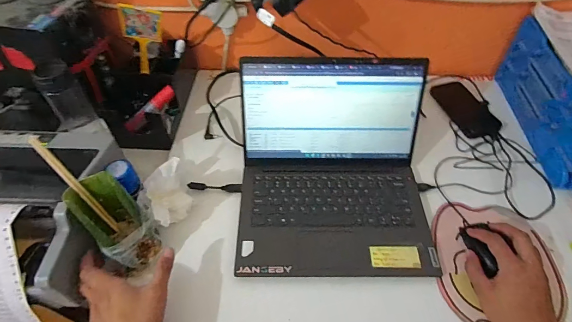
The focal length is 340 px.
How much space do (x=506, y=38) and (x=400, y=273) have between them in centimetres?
60.1

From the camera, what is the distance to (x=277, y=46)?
2.608ft

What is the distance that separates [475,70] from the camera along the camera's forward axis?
855 mm

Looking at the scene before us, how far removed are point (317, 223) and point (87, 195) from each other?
35.6cm

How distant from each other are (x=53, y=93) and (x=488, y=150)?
2.728 feet

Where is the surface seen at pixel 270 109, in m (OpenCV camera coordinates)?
(-0.028, -0.092, 0.604)

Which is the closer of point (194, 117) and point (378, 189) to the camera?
point (378, 189)

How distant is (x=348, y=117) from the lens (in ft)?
2.003

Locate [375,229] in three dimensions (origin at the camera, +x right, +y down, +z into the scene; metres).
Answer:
(0.150, 0.114, 0.562)

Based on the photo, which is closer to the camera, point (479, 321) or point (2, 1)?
point (479, 321)

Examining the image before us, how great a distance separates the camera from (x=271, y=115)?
609mm

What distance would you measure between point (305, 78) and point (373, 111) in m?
0.137

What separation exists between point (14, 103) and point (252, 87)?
1.625 feet

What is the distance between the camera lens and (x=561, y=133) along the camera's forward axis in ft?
1.981

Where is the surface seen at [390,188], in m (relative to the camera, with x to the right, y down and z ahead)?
(0.191, 0.050, 0.613)

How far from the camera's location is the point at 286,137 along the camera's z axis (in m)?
0.624

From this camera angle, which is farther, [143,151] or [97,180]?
[143,151]

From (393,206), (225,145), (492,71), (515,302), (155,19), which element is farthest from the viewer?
(492,71)

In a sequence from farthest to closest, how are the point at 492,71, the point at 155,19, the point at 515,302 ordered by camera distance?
the point at 492,71
the point at 155,19
the point at 515,302

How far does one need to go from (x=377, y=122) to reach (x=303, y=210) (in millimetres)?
209

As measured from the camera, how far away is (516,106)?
28.92 inches

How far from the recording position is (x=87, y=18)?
2.187 feet

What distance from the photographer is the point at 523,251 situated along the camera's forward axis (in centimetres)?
48.1
